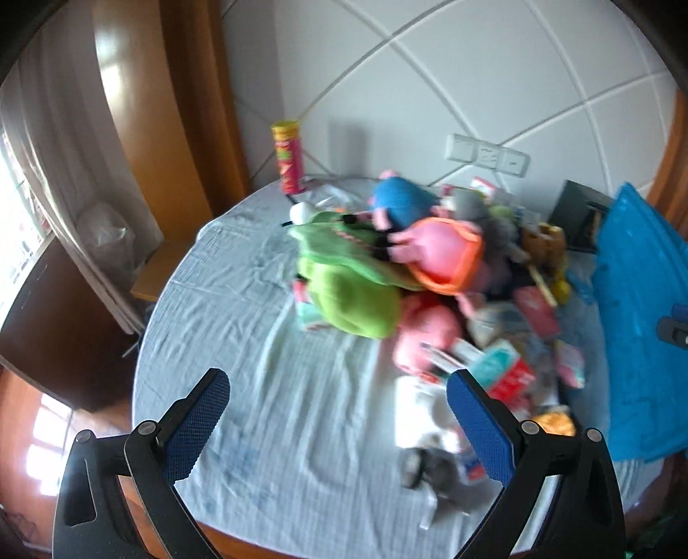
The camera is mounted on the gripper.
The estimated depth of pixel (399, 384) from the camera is 0.357m.
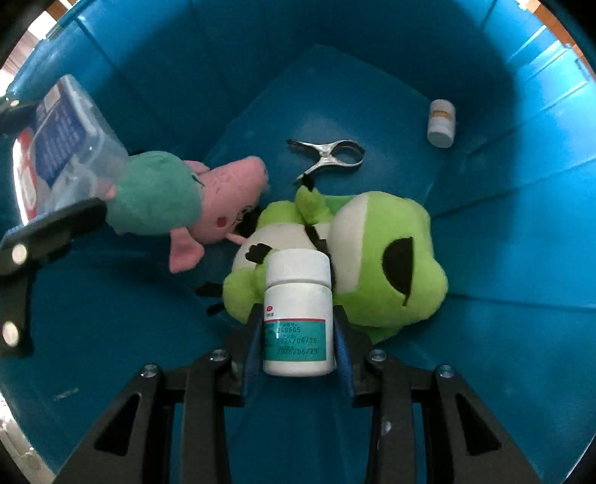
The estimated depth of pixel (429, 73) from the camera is 0.268m.
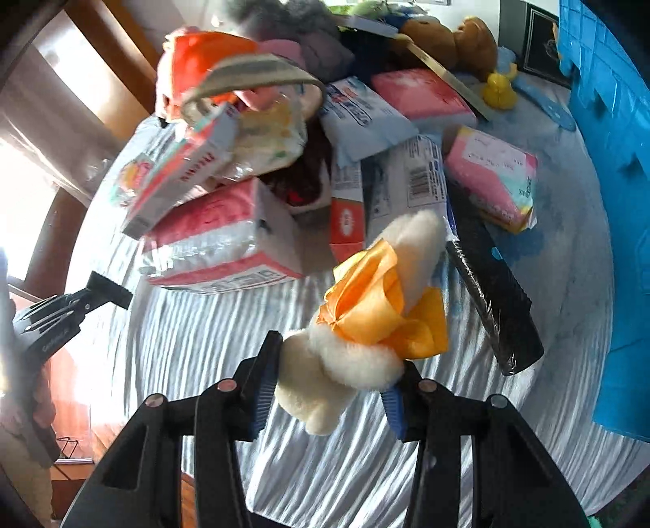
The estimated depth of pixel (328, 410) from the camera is 0.095m.
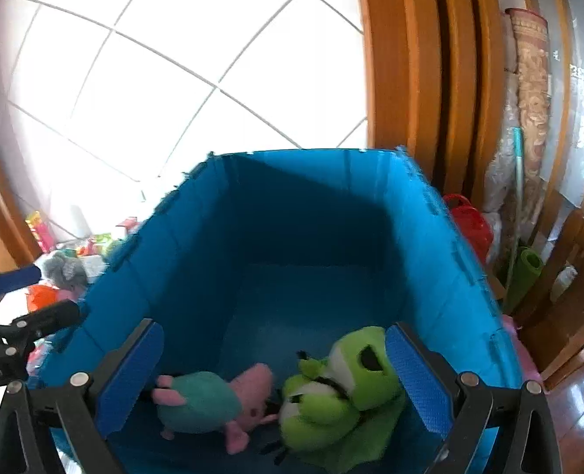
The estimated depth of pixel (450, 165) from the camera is 0.749m.
